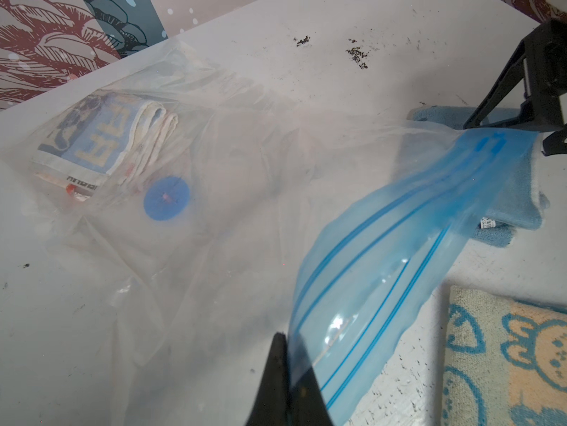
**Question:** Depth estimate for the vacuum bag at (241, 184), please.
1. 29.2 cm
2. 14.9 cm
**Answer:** 1

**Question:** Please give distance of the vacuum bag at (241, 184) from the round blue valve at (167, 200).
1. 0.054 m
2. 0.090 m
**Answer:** 2

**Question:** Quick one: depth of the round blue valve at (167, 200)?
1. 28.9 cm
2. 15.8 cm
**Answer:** 1

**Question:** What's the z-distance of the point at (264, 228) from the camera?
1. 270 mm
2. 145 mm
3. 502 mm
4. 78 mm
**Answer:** 1

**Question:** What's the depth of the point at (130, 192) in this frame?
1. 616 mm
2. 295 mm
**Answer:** 2

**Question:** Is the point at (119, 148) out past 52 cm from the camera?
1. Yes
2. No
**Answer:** 2

